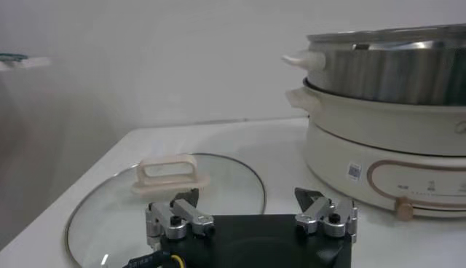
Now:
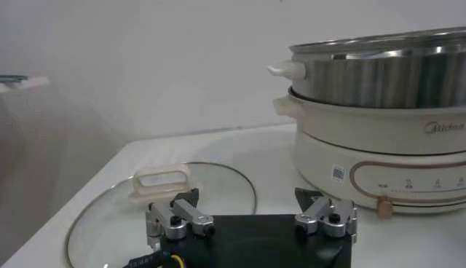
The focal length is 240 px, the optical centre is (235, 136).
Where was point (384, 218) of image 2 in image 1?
[403, 220]
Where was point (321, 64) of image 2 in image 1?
[342, 54]
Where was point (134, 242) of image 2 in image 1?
[136, 234]
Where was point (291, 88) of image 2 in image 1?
[306, 79]
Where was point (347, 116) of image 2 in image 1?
[370, 111]
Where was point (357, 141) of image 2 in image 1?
[379, 138]
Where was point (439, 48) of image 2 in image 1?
out of view
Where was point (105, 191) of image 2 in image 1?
[106, 179]
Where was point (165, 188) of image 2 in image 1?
[171, 180]
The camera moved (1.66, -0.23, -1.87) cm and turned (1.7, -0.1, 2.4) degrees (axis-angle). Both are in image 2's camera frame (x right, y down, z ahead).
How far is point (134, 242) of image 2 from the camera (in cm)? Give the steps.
Match in image 1: (136, 234)
Lens distortion: small
Corrected for the turn = (136, 234) rotated by (-1.7, 0.1, -2.4) degrees = (140, 246)
Parallax in x = 140 - 134 = 6 px, too small to triangulate
Depth by eye ~ 31.7 cm
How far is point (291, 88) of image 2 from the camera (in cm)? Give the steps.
Match in image 1: (306, 79)
Lens distortion: small
Corrected for the turn = (306, 79) rotated by (-1.7, 0.1, -2.4) degrees = (304, 84)
Parallax in x = 304 - 291 = 13 px
Pixels from centre = 304 - 235 = 69 px
Depth = (focal length * move right - pixels from centre * move ahead) / parallax = (240 * 1.66 - 69 * (-1.87)) / 13 = (398.4 - (-129.03)) / 13 = 527.43 / 13 = 40.6 cm
